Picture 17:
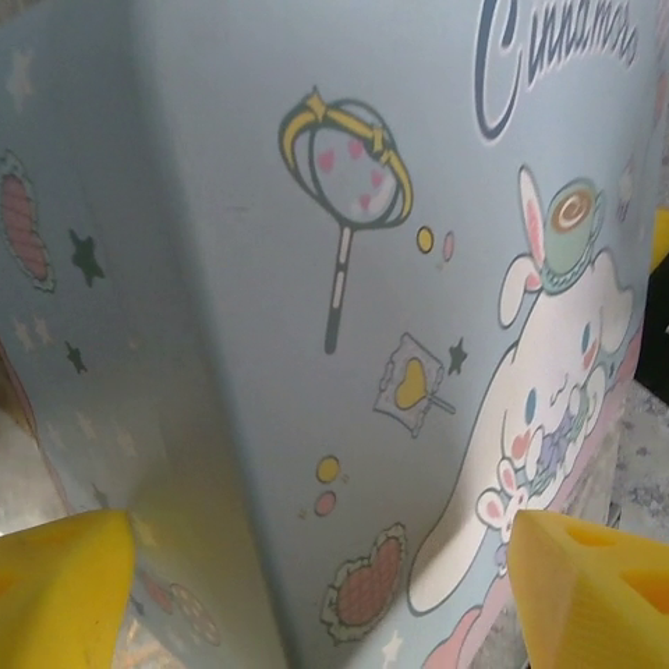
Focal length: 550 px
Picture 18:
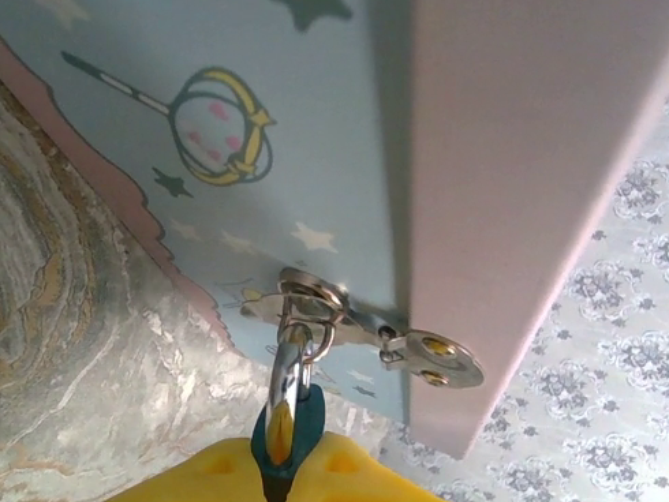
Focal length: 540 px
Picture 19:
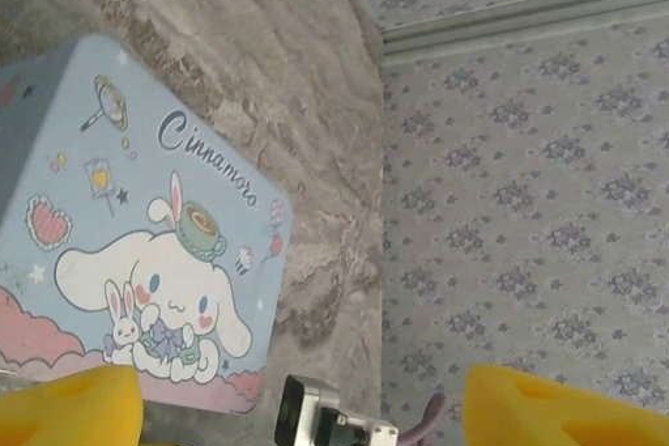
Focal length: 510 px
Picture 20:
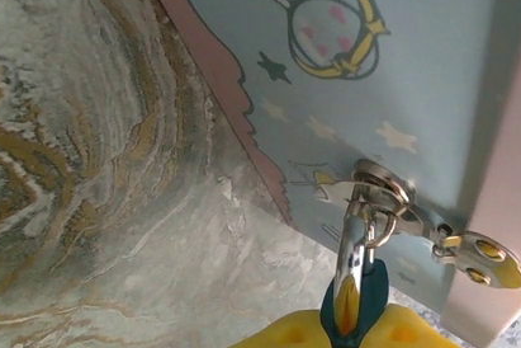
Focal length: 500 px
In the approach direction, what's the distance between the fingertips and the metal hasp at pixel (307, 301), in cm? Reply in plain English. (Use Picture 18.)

About 0.5 cm.

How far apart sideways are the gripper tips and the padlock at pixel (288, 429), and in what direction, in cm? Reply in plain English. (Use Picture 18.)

Best guess: 0.2 cm to the right.

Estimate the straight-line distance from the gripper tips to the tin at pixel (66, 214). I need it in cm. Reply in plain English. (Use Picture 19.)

12.6 cm.

